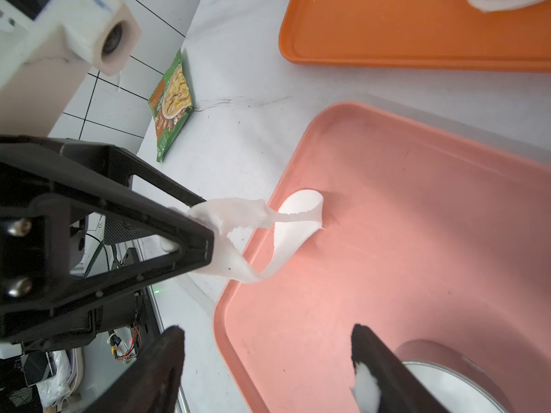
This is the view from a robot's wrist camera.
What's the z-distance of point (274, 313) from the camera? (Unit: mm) Roughly 229 millimetres from the viewpoint.
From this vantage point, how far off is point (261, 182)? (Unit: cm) Around 26.8 centimetres.
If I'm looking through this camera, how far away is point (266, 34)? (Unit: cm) 29.9 centimetres or so.
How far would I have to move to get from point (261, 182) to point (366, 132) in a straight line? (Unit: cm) Close to 12.1 centimetres.
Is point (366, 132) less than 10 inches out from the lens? yes
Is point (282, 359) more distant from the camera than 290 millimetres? no
